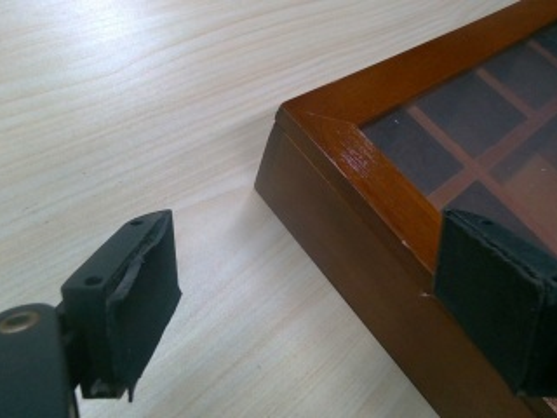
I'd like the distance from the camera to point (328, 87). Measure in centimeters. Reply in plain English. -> The depth of point (328, 87) is 17 cm.
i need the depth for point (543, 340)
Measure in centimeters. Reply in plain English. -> In this image, the depth of point (543, 340) is roughly 6 cm.
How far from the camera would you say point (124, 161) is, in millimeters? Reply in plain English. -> In camera coordinates, point (124, 161) has a depth of 189 mm.
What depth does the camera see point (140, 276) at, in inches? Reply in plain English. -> The estimated depth of point (140, 276) from the camera is 3 in.
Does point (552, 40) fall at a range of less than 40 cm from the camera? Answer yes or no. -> yes
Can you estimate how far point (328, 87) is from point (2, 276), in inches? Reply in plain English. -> Going straight from point (2, 276) to point (328, 87) covers 6 in.
